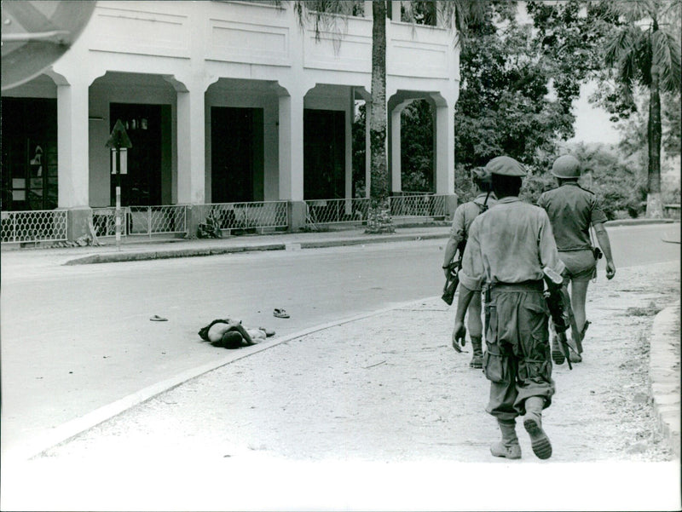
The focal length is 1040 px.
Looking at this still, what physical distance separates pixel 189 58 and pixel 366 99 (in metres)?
6.92

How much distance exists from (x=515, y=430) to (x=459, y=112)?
31993mm

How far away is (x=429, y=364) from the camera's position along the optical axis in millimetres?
9664

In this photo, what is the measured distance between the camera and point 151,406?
7977 mm

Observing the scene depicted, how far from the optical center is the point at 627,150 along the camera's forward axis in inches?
1732

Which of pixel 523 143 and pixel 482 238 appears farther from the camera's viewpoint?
pixel 523 143

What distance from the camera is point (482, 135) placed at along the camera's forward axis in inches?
1474

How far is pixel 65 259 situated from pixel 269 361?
36.2 ft

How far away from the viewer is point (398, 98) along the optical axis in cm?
3262

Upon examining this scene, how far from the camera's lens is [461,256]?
382 inches

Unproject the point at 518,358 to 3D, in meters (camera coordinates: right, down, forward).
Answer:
(1.10, 0.63, 6.39)

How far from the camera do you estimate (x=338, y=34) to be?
28156 millimetres

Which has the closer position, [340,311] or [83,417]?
[83,417]

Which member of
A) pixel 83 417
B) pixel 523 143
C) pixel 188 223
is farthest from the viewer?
pixel 523 143

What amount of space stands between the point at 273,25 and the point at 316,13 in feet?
3.91

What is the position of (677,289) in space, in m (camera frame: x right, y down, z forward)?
(5.21, 0.51, 16.05)

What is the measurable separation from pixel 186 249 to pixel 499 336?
16157 millimetres

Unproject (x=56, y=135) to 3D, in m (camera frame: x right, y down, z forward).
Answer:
(-6.94, -2.93, 25.30)

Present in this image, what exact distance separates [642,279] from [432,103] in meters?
15.9

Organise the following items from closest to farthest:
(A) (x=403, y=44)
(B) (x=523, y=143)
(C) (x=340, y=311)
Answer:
(C) (x=340, y=311) < (A) (x=403, y=44) < (B) (x=523, y=143)

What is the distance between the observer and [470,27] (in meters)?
36.1

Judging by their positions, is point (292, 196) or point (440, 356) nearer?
point (440, 356)

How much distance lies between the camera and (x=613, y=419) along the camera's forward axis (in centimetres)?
738
